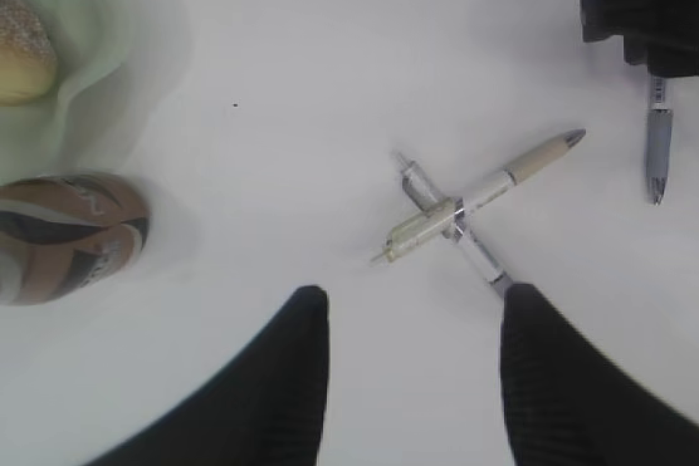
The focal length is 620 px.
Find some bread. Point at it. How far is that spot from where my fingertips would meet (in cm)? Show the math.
Where the fingertips would meet: at (414, 329), depth ≈ 12.0 cm
Bread: at (29, 64), depth ≈ 31.2 cm
Forward = object depth - fingertip depth = 31.2 - 12.0 = 19.2 cm
Right of the fingertips ≈ -18.9 cm
Down from the fingertips ≈ -8.3 cm
Total distance = √(forward² + right² + down²) = √(19.2² + (-18.9)² + (-8.3)²) = 28.2 cm
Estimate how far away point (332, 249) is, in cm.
36.2
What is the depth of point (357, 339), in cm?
36.3
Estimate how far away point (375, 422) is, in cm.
36.4
